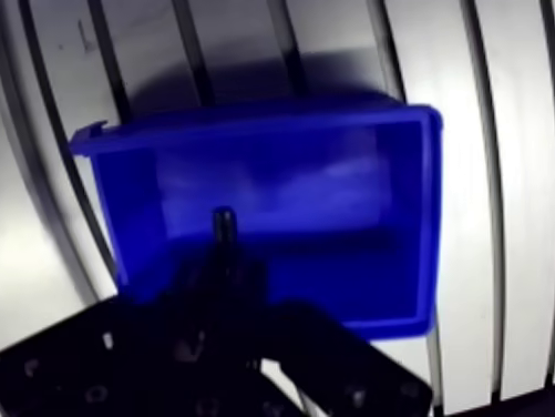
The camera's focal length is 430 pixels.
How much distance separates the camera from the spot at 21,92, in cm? roughly 23.2 cm
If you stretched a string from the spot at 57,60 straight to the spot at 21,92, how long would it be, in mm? roughly 37 mm
